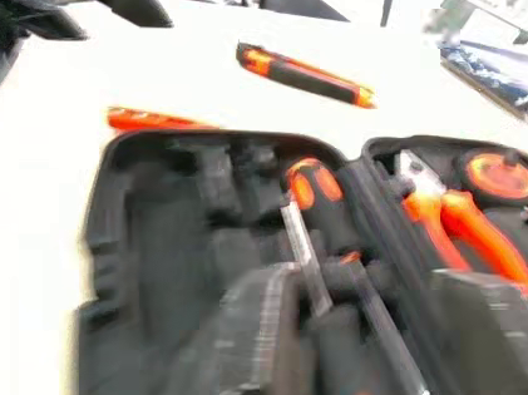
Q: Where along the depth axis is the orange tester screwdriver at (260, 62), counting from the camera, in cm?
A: 43.6
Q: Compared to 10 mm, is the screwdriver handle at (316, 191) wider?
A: Yes.
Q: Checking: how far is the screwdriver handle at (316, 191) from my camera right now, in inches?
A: 10.9
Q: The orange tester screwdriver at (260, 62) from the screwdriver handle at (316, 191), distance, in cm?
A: 21.9
